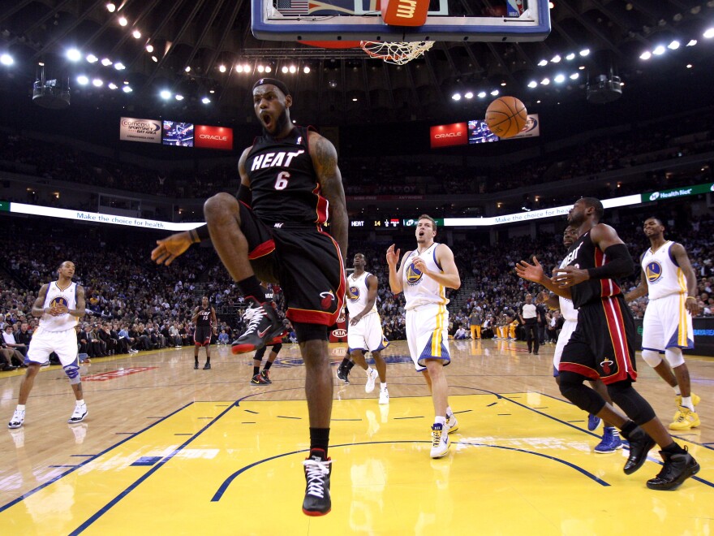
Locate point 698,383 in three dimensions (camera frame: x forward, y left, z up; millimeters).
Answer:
(8477, -5616, -1903)

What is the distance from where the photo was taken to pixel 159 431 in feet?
18.1

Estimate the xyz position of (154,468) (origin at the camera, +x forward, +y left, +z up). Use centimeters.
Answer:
(412, 162, -160)

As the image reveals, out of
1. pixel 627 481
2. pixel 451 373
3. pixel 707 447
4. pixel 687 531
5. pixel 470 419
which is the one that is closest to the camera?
pixel 687 531

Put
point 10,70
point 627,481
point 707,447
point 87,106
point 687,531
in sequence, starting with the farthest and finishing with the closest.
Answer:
point 87,106 → point 10,70 → point 707,447 → point 627,481 → point 687,531

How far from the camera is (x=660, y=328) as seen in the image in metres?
5.77

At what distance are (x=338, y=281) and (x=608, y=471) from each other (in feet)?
8.65

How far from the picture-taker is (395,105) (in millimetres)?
30078

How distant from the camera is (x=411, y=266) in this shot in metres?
5.50

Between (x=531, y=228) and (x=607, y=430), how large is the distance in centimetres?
3409

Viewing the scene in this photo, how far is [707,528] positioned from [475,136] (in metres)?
32.8

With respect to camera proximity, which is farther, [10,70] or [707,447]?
[10,70]

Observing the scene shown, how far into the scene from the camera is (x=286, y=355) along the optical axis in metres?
17.0

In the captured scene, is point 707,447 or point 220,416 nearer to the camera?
point 707,447

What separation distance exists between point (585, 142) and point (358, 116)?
50.7 ft

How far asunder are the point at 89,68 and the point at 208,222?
2514cm

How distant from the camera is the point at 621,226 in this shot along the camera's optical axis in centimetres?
3192

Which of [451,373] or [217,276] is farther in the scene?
[217,276]

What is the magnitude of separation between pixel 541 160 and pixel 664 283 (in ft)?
106

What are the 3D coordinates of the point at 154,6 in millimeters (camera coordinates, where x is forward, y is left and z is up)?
(19250, 7567, 9781)

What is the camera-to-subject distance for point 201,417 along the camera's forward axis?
249 inches

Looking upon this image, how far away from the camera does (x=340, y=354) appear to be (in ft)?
52.9

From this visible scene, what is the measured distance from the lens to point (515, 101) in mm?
11664
